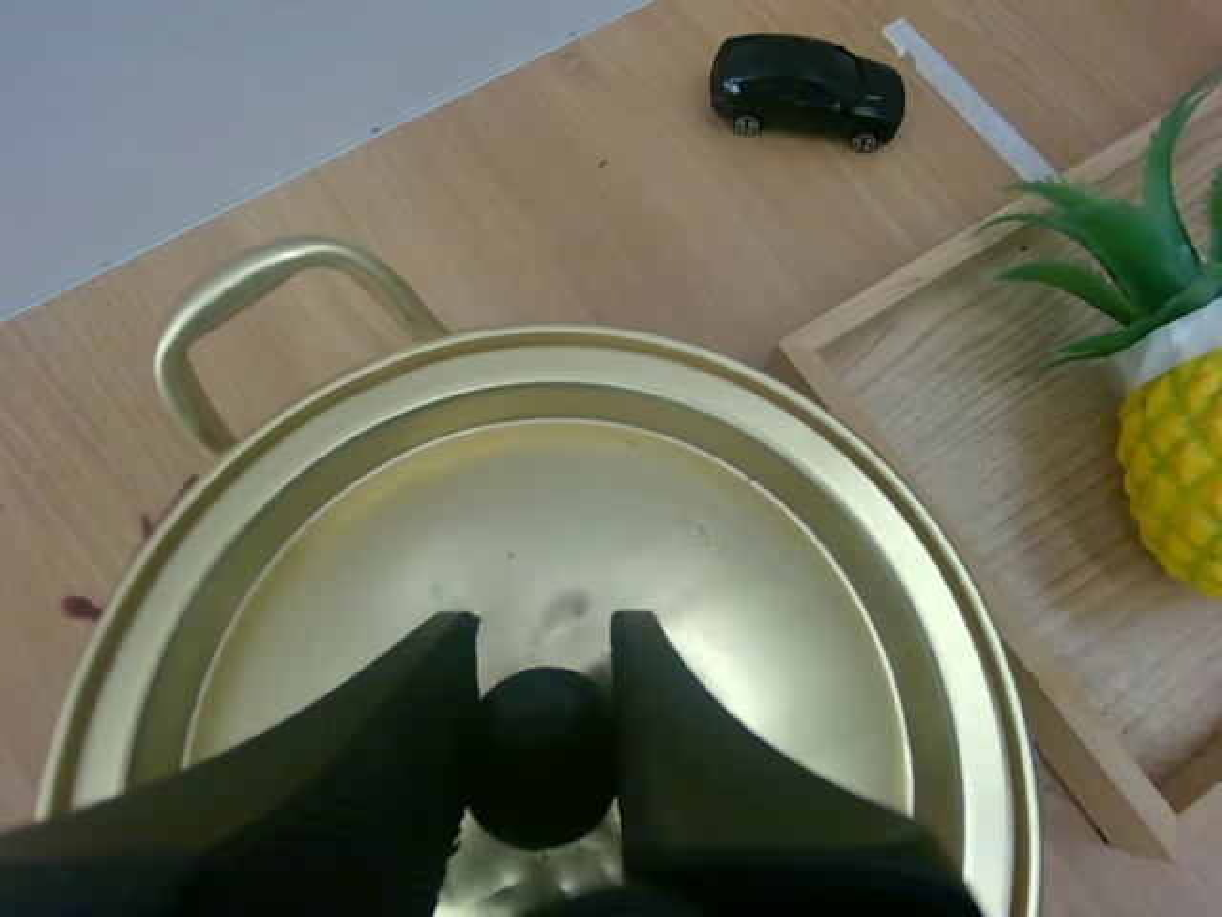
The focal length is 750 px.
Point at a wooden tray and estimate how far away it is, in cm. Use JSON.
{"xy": [927, 362], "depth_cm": 23.0}
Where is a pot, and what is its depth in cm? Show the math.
Location: (531, 478)
Edges: (160, 525), (984, 612)
Size in pixels = sqrt((984 - 160)^2 + (612 - 525)^2) = 829 px
True size: about 16.0 cm
Distance from the camera = focal length * true size / size in pixels = 750 * 16.0 / 829 = 14.5 cm
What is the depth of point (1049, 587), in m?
0.209
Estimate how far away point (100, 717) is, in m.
0.135
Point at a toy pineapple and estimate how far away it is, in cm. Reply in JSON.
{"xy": [1159, 291], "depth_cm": 19.0}
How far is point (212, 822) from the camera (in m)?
0.059
